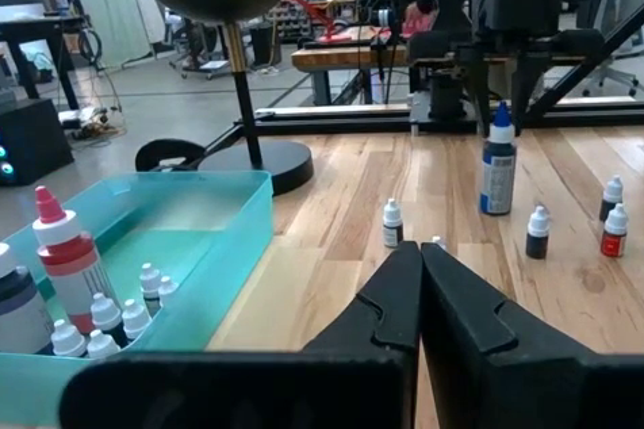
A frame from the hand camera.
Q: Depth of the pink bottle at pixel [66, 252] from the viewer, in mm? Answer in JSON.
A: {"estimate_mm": 312}
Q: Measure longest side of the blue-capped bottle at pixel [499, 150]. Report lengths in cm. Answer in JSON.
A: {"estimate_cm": 12.0}
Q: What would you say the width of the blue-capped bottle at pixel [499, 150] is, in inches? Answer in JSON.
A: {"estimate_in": 1.3}
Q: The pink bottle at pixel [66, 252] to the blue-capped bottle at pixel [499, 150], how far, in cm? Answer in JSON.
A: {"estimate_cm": 37.8}
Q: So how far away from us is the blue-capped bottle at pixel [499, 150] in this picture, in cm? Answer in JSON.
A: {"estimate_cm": 44.2}
